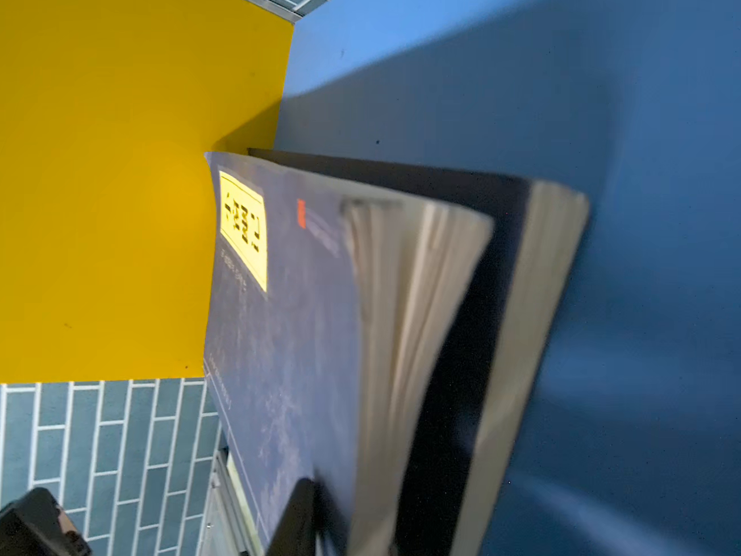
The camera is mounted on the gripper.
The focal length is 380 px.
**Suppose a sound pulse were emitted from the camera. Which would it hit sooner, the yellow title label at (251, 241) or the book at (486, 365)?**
the book

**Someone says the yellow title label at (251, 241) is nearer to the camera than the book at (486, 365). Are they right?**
no

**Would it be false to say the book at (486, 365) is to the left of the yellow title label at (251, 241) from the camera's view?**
yes

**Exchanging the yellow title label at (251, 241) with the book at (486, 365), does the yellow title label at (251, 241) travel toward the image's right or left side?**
right

